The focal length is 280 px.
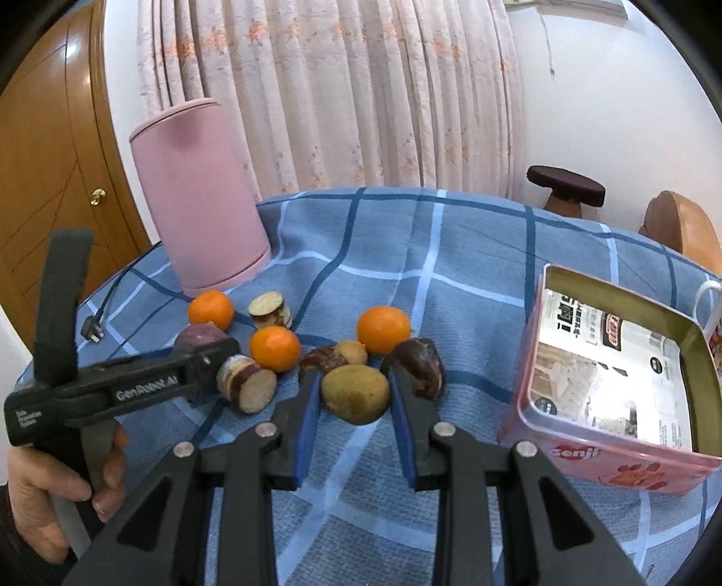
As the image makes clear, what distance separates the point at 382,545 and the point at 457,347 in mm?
139

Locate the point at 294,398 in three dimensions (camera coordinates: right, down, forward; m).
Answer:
(-0.021, 0.033, 0.096)

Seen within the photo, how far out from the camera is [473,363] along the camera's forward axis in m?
0.175

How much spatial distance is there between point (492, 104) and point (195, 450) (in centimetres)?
221.5

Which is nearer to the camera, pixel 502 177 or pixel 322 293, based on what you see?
pixel 322 293

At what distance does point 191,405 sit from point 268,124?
996 millimetres

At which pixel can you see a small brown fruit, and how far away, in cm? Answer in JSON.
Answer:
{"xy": [357, 393], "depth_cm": 10.5}

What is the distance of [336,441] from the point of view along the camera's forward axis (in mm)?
150

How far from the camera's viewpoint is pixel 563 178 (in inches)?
50.60

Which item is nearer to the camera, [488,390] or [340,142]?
[488,390]

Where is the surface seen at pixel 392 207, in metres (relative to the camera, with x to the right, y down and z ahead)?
(0.047, -0.118, 0.304)

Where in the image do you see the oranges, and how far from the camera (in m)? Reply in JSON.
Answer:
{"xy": [274, 348], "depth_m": 0.185}

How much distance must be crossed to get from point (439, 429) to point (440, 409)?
87 millimetres

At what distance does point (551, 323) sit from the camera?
191 millimetres

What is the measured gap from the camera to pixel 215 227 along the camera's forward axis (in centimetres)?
27.2

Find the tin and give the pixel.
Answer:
[587,446]

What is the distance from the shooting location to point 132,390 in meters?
0.095

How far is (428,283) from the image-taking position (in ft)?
0.792

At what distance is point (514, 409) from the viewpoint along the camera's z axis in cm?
11.8

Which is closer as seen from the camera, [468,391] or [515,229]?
[468,391]
